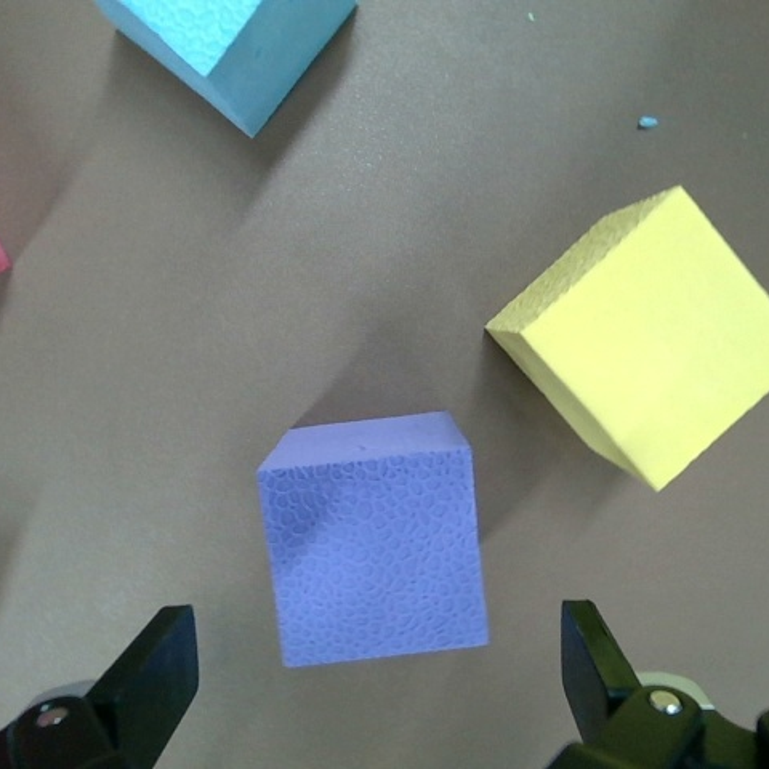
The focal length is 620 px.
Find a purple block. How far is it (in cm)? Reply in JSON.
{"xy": [369, 505], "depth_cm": 17.5}
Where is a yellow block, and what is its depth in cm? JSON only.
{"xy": [649, 335], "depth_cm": 17.0}
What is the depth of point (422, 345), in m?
0.227
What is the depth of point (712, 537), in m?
0.242
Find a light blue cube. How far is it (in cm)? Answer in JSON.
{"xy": [241, 52], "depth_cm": 16.4}
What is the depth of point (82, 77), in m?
0.210
